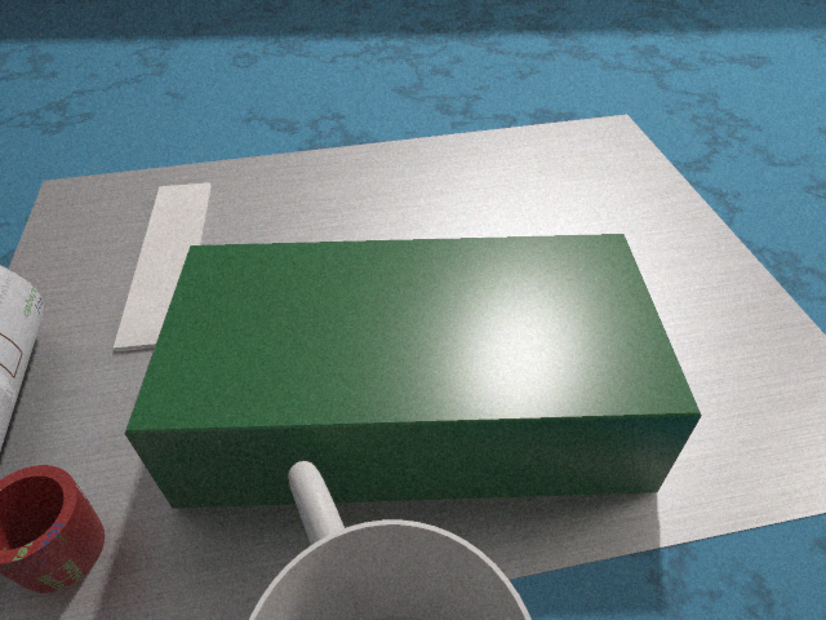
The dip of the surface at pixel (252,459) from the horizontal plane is 90°.
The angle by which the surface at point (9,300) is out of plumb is 30°.
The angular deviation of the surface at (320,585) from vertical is 3°.
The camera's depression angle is 46°.
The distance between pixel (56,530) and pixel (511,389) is 16.9 centimetres.
